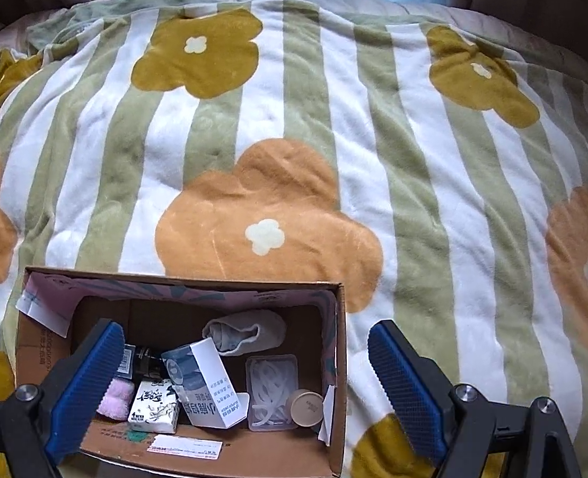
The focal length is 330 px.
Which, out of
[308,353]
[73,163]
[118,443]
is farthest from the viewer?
[73,163]

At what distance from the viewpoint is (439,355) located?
30.6 centimetres

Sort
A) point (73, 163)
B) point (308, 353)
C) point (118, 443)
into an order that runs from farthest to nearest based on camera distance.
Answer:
1. point (73, 163)
2. point (308, 353)
3. point (118, 443)

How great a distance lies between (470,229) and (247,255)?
0.274 m

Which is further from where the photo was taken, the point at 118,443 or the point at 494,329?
the point at 494,329

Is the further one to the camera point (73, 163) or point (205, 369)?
point (73, 163)

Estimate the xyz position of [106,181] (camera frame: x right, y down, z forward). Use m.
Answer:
(-0.261, -0.082, 0.400)

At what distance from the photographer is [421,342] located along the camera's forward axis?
31.6cm

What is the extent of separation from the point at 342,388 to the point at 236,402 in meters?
0.101

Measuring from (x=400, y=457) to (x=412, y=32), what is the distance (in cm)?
66.9

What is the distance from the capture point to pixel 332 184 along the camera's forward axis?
397 millimetres

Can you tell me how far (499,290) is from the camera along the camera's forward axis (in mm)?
339

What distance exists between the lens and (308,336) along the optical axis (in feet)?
1.054

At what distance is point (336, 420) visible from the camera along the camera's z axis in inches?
8.88

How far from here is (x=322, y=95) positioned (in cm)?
45.4

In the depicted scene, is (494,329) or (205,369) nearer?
(205,369)

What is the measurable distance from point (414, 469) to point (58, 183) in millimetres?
588

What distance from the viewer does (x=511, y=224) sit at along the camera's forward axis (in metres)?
0.366

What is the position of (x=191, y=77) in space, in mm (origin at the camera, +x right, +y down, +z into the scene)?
(-160, -266, 468)

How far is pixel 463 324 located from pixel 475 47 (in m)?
0.559

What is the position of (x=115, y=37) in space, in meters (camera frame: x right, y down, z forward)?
(-0.351, -0.422, 0.506)

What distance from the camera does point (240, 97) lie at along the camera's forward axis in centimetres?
45.2

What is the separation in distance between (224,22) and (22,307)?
1.862 feet
